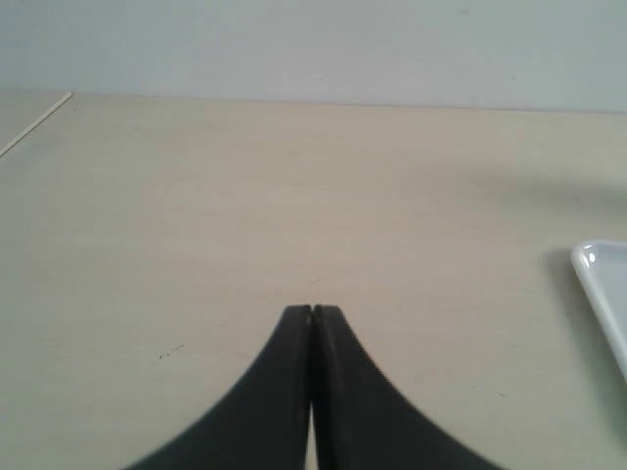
Q: Okay, how far behind the surface at <244, 215> does the surface at <335, 101> sit (inches)? Answer in JSON.
A: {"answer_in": 7.7}
Q: Based on this photo, what's the distance between the surface at <335, 101> and the surface at <244, 215> (inches)? Answer in JSON.
A: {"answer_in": 10.3}
Q: depth check: the surface at <350, 92> vs the surface at <618, 150>, which is farther
Answer in JSON.
A: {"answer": "surface at <350, 92>"}
Q: Range to the surface at <471, 331> (inches)? Answer in JSON.
A: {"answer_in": 13.2}
Q: Where along the depth axis is the surface at <186, 356>, counting from the camera (inches)? Answer in JSON.
A: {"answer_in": 12.5}
Q: From where this photo was taken, how far away is the surface at <303, 22> (inches)? Answer in JSON.
A: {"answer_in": 22.6}
